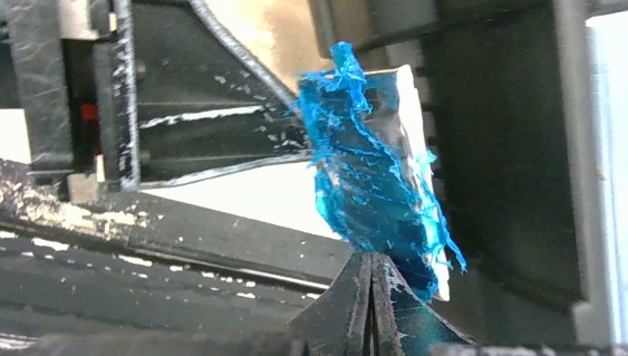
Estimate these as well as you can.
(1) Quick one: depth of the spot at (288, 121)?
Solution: about 19.3 centimeters
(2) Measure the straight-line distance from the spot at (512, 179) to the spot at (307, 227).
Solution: about 20.0 centimeters
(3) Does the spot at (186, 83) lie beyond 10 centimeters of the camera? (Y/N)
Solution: Y
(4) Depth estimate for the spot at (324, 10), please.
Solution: about 19.1 centimeters
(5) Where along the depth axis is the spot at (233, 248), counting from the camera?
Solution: about 31.8 centimeters
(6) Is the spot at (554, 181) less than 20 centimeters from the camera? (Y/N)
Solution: Y
